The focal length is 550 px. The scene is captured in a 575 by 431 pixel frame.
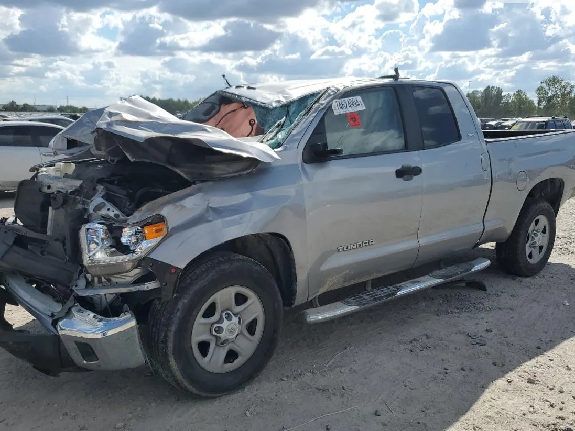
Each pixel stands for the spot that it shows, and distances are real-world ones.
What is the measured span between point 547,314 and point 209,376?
328cm

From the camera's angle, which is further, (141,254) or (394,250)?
(394,250)

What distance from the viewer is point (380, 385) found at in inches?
146

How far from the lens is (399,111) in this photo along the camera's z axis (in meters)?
4.54

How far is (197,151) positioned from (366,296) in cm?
183

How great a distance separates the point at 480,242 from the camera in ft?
17.8

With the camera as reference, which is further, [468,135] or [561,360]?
[468,135]

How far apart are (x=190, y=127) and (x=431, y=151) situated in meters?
2.24

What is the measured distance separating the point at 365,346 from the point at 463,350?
754 mm

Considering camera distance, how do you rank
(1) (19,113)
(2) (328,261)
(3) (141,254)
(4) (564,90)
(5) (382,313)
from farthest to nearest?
1. (4) (564,90)
2. (1) (19,113)
3. (5) (382,313)
4. (2) (328,261)
5. (3) (141,254)

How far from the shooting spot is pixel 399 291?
14.5 feet

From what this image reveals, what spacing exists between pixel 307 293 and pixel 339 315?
0.28 m

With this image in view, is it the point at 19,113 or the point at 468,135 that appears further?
the point at 19,113

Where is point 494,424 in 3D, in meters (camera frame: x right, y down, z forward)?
(1.24, 1.26, 3.29)

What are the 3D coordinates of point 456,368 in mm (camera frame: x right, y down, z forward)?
(1221, 1109, 3959)

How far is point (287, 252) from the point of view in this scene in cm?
384

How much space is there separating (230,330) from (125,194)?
3.76 ft

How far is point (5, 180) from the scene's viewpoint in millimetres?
10699

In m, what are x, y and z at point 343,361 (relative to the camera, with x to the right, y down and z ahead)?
(0.41, 1.08, 4.05)

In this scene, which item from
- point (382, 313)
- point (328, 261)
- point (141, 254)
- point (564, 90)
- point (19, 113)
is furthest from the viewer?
point (564, 90)

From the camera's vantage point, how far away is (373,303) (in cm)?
419

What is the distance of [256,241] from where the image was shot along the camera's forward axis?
12.4ft

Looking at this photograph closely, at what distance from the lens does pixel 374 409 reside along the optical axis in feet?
11.3
